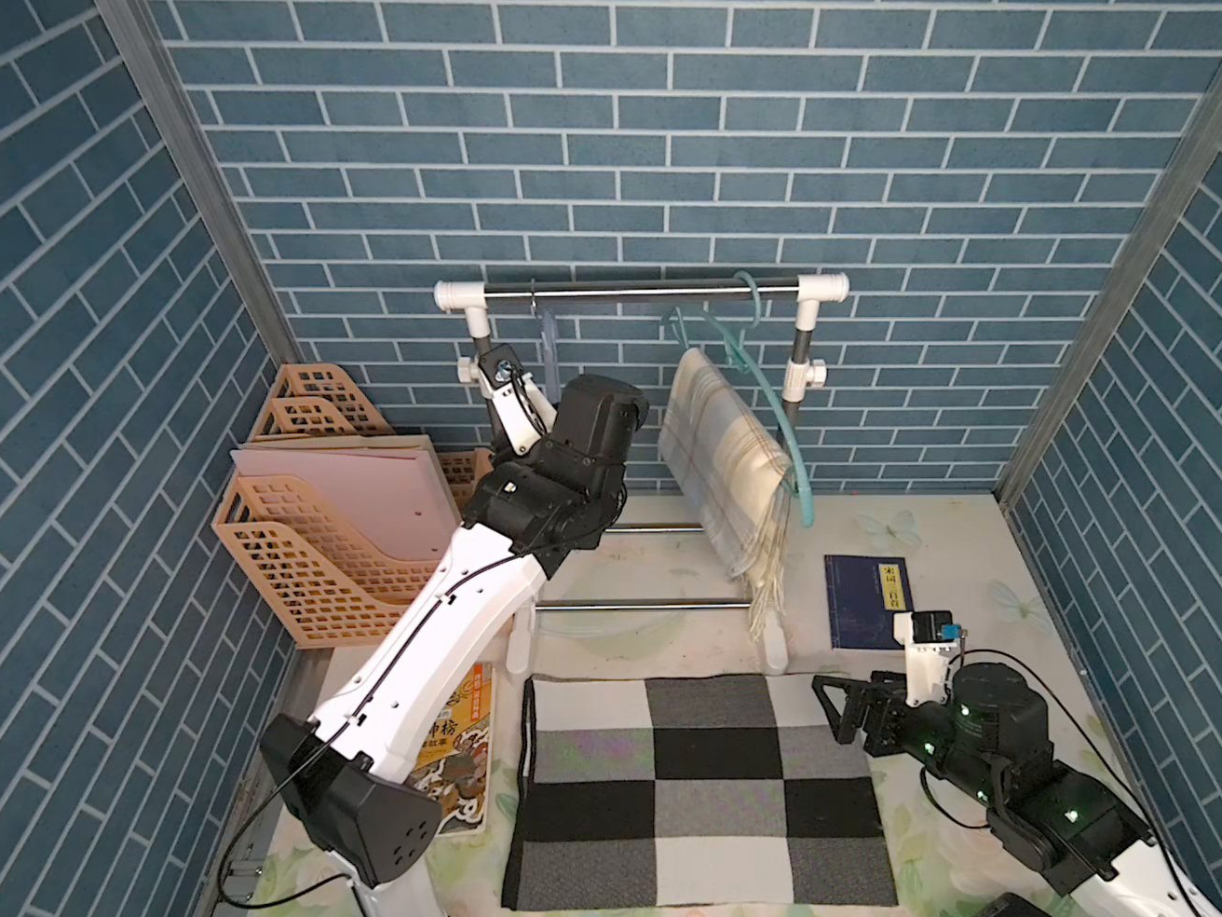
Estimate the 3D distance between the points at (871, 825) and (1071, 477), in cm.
65.1
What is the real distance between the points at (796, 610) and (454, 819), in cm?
57.6
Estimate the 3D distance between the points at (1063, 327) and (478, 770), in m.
1.051
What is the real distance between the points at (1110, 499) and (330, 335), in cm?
117.9
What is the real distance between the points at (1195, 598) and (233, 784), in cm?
126.4
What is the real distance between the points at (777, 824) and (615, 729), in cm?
24.1
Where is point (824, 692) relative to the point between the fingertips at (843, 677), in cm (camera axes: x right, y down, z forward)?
-2.9, 1.1, -3.3
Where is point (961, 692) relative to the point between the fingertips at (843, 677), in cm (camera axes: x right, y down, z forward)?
4.5, -2.1, -19.1
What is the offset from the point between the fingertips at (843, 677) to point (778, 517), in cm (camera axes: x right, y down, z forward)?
-5.5, -18.1, 9.5
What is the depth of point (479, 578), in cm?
48.2
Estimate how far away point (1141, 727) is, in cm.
94.2
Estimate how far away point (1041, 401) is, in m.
1.124
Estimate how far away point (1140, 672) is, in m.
0.938
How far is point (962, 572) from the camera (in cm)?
114.0
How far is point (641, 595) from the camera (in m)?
1.097
